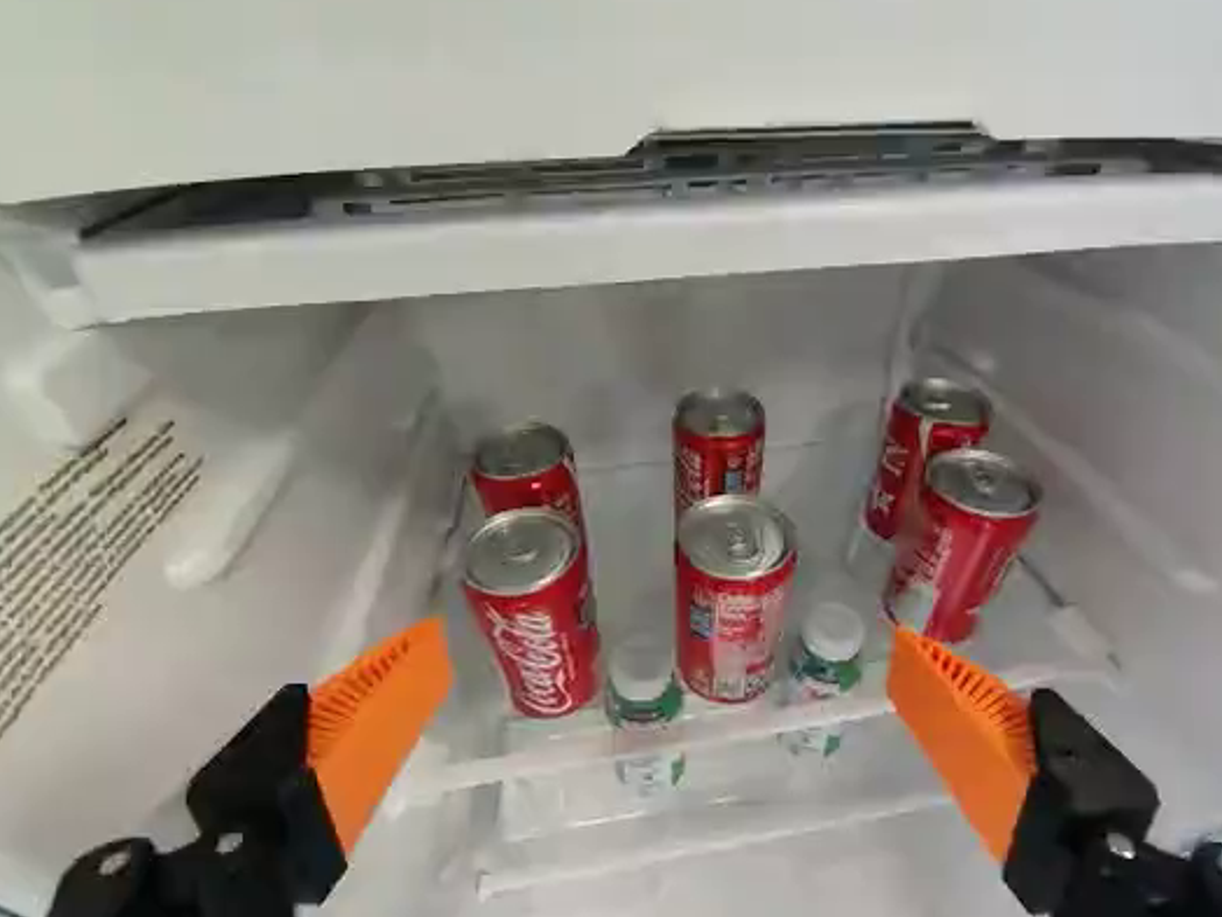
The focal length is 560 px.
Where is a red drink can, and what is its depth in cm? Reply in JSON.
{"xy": [940, 416], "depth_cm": 33.2}
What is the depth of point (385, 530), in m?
0.290
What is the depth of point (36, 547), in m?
0.117
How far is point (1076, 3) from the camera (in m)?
0.113
